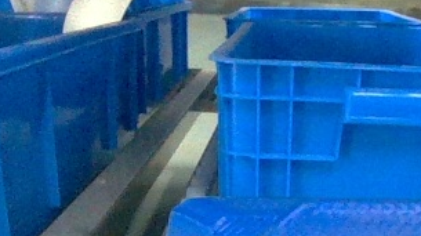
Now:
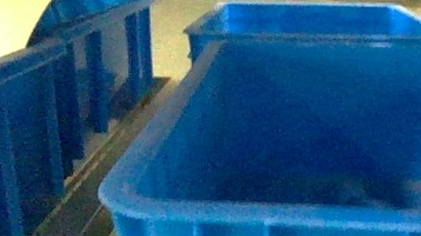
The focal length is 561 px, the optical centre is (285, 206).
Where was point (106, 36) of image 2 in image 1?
[161, 27]
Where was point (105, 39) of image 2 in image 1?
[160, 29]
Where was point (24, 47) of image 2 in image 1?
[120, 20]
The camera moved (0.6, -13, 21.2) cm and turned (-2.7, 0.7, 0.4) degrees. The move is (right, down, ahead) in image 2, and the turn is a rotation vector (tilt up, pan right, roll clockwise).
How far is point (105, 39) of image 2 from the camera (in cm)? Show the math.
Same point in image 1: (160, 29)
Lens distortion: small
Without the rotation = (160, 29) rotated by (2.7, -0.7, -0.4) degrees = (149, 0)
Parallax in x = 149 − 105 = 44 px
Pixels from centre = 149 − 285 = -136 px
Depth = (focal length × move right − pixels from centre × move ahead) ÷ parallax = (561 × 0.6 − (-136) × 21.2) ÷ 44 = (336.6 − (-2883.2)) ÷ 44 = 3219.8 ÷ 44 = 73.2 cm
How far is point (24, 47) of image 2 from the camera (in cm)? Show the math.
Same point in image 1: (120, 20)
Lens distortion: small
Without the rotation = (120, 20) rotated by (2.7, -0.7, -0.4) degrees = (108, -9)
Parallax in x = 108 − 24 = 84 px
Pixels from centre = 108 − 285 = -177 px
Depth = (focal length × move right − pixels from centre × move ahead) ÷ parallax = (561 × 0.6 − (-177) × 21.2) ÷ 84 = (336.6 − (-3752.4)) ÷ 84 = 4089 ÷ 84 = 48.7 cm
